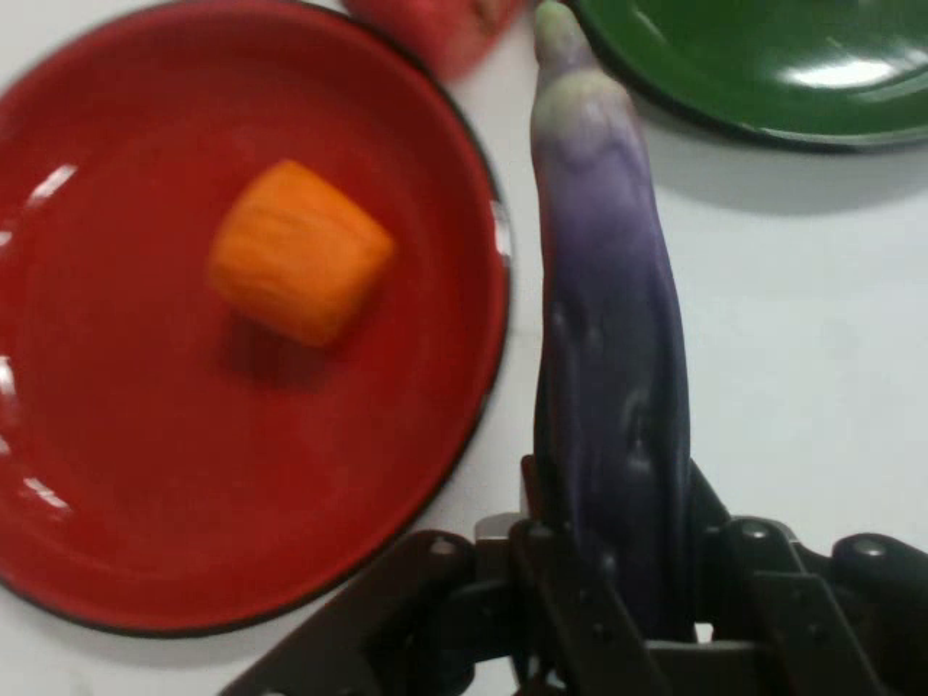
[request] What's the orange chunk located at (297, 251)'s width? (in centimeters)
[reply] 5.2cm
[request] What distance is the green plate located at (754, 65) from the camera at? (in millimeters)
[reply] 334mm
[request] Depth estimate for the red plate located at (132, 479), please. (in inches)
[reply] 12.6in
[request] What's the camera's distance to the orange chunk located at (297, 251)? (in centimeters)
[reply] 28.8cm
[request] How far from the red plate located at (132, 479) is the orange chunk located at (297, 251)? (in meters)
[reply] 0.108m
